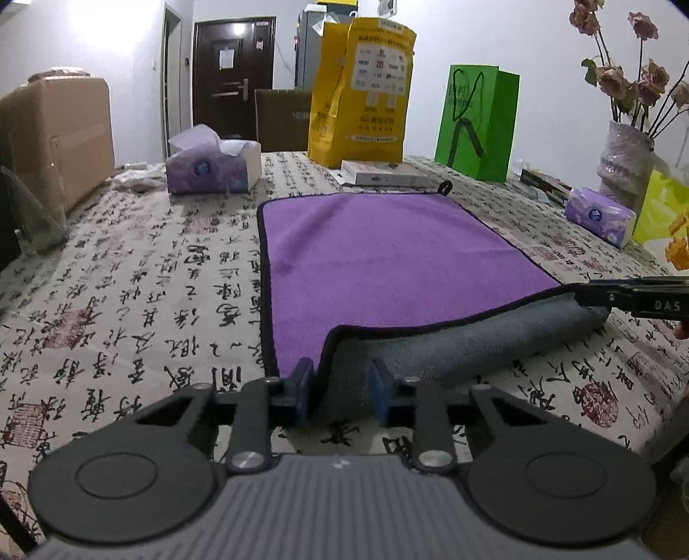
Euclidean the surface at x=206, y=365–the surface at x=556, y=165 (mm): 1092
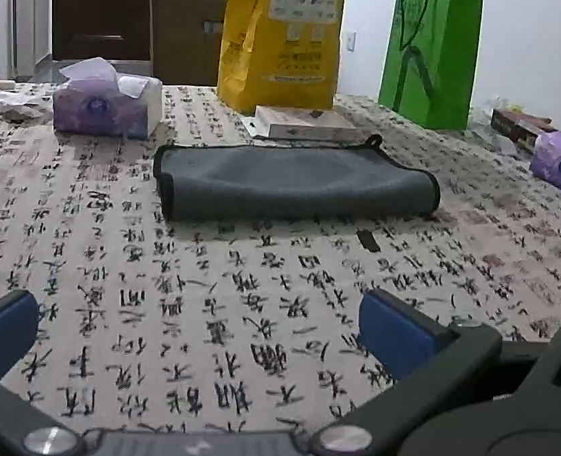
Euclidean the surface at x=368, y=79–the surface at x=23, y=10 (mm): 3183
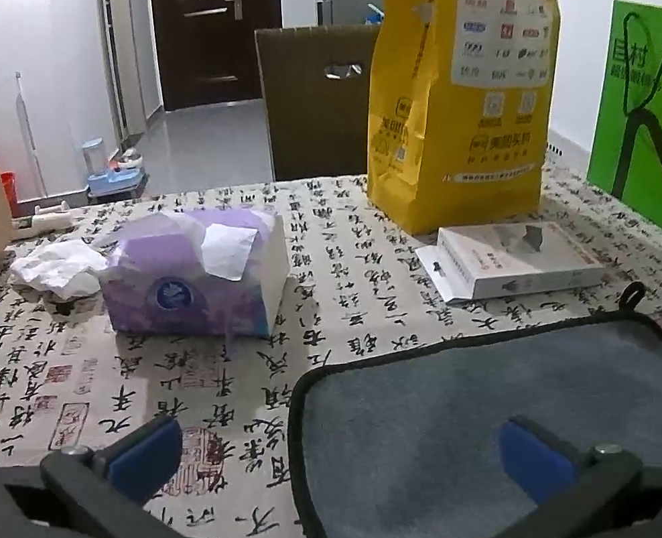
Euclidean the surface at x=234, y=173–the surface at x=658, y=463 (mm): 2848
